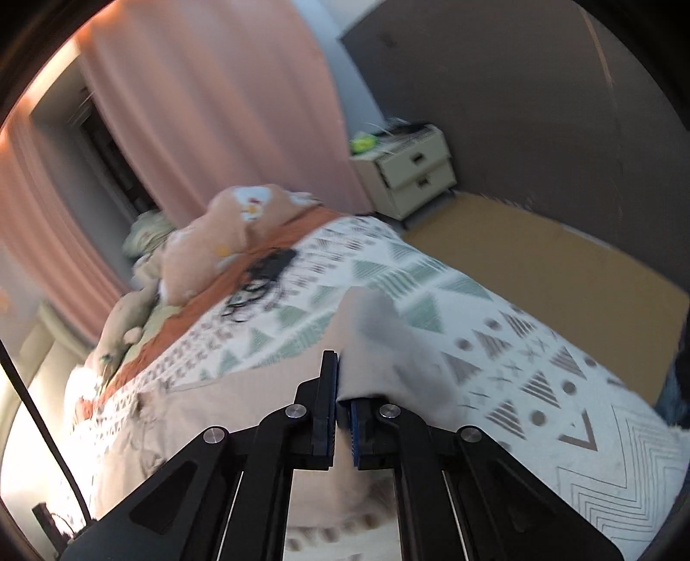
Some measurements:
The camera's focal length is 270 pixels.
### which is deeper the spot at pixel (414,140) or the spot at pixel (239,244)
Reply in plain English.
Looks like the spot at pixel (414,140).

### Is the spot at pixel (373,120) out past 0.6m from the camera? Reply YES or NO.
YES

### How far is the spot at pixel (239,225) beyond the spot at pixel (293,464) as seen from the camera? Reply in plain English.
Roughly 0.716m.

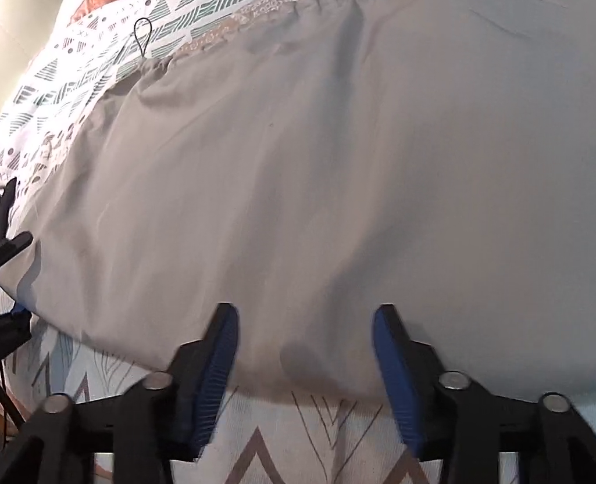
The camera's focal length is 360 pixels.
### which is deeper the spot at pixel (74,53) or the spot at pixel (121,369)
Reply in plain English.
Looks like the spot at pixel (74,53).

### Is the spot at pixel (48,80) out past 0.4m from the camera? Reply YES or NO.
YES

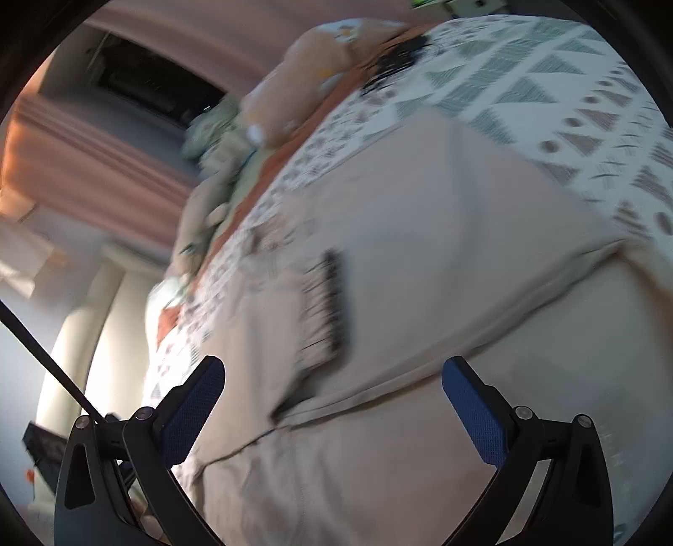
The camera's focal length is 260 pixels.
### which is deeper the spot at pixel (195,169) or the spot at pixel (274,119)
Reply in plain English.
Looks like the spot at pixel (195,169).

### Is the spot at pixel (511,379) out past 0.05m from the camera? Reply YES or NO.
YES

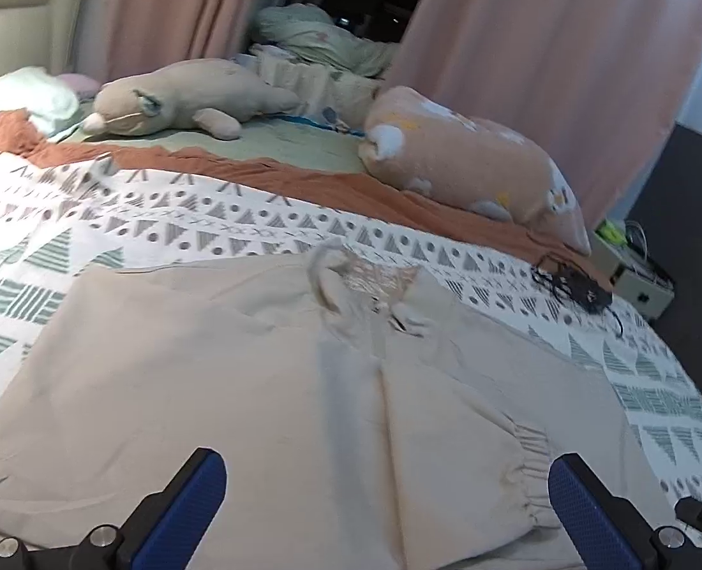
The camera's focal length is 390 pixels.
### which is deeper the spot at pixel (295,560) or the spot at pixel (409,353)
Reply in plain English.
Looks like the spot at pixel (409,353).

### Is the spot at pixel (94,197) out past 0.24m from the camera? Reply YES or NO.
YES

